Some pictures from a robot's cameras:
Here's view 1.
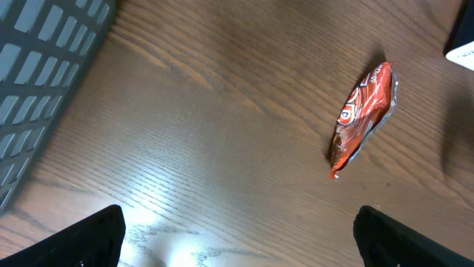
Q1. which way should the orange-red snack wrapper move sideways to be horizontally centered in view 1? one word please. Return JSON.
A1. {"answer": "left"}

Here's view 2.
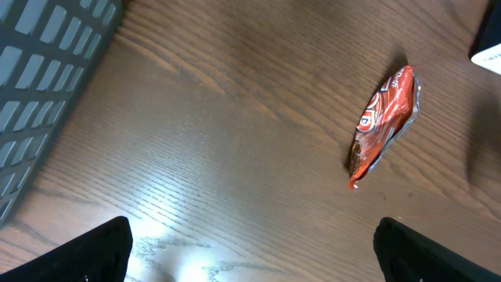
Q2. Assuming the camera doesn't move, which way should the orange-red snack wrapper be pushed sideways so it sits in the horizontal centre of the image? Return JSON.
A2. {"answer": "left"}

